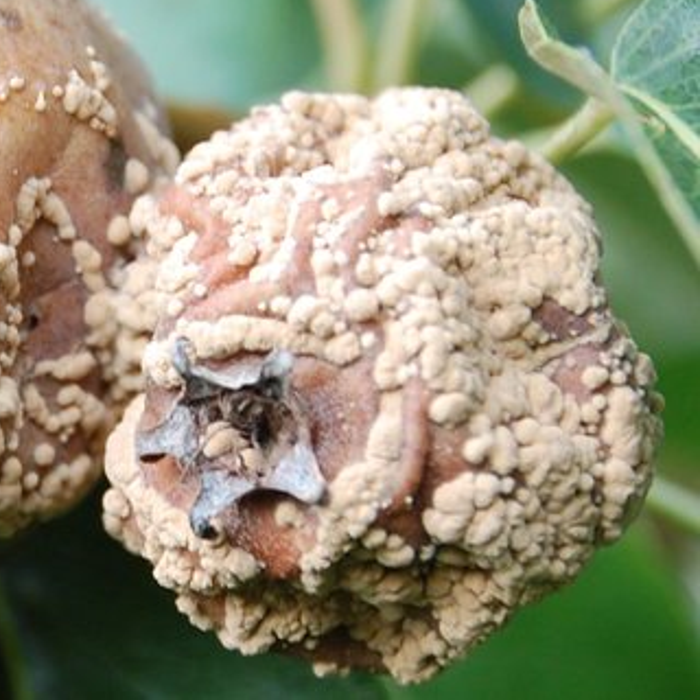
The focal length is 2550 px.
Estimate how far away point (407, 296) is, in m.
0.187
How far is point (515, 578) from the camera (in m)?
0.190
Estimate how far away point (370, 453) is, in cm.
18.5
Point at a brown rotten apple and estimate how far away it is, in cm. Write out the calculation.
Position in the image: (372, 383)
Edges: (364, 99), (377, 668)
Apparent span = √((377 − 364)² + (668 − 99)²) = 569 px
Physical span ≈ 4.3 cm
Distance = focal length × physical span ÷ apparent span = 2550 × 4.3 ÷ 569 = 19.3 cm
